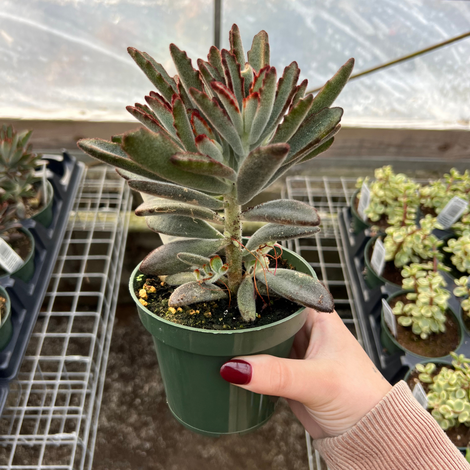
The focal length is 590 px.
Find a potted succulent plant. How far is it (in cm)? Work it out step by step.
Location: (214, 185)
Endpoints: (214, 433), (233, 27)
Apparent size = sqrt((233 - 214)^2 + (433 - 27)^2) = 406 px
Physical size ≈ 23.9 cm
Depth = focal length * physical size / apparent size = 590 * 23.9 / 406 = 34.7 cm
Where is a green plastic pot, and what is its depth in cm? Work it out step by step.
Location: (205, 365)
Endpoints: (168, 404), (315, 275)
Apparent size = sqrt((315 - 168)^2 + (404 - 275)^2) = 196 px
Physical size ≈ 12.6 cm
Depth = focal length * physical size / apparent size = 590 * 12.6 / 196 = 37.9 cm
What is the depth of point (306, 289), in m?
0.351
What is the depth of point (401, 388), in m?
0.399
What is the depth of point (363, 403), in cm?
39.2
